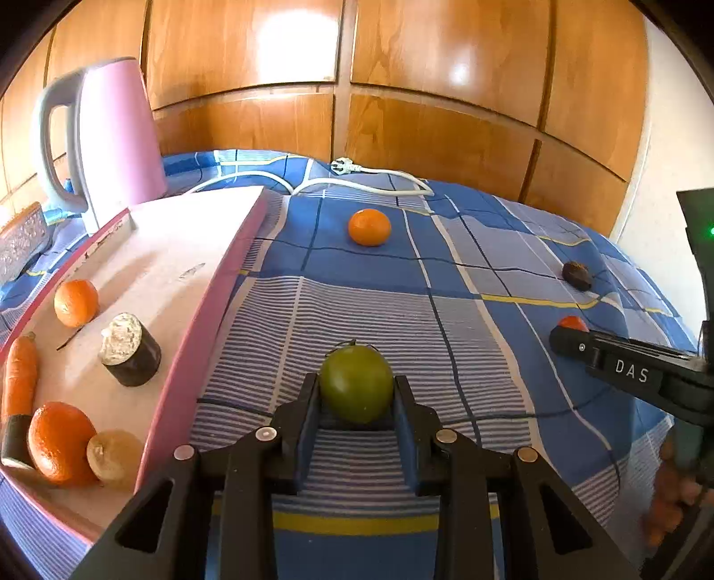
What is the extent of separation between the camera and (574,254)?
0.307 meters

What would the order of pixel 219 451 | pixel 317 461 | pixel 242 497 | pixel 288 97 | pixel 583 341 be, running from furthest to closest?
pixel 288 97, pixel 583 341, pixel 317 461, pixel 219 451, pixel 242 497

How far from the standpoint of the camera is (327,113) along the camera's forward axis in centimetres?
36.7

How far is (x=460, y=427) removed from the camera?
0.115m

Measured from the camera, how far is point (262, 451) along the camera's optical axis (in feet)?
0.226

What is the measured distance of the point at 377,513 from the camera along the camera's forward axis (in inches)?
3.28

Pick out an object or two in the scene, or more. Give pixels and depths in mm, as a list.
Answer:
- pink tray (210, 312): 128 mm
- green tomato (356, 383): 103 mm

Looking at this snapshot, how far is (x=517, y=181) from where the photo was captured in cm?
44.1

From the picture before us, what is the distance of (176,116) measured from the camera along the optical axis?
32.7 centimetres

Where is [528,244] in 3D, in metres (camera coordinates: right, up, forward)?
(0.228, 0.085, 0.299)

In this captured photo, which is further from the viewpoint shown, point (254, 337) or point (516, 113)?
point (516, 113)

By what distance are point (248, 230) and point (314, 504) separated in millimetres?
192

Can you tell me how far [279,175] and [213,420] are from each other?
0.385 meters

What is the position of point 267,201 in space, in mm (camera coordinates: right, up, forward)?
(-90, 113, 258)

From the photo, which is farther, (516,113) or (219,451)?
(516,113)

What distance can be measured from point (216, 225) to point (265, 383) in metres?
0.187

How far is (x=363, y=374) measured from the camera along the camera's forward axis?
0.343 ft

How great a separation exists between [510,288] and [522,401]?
0.122 metres
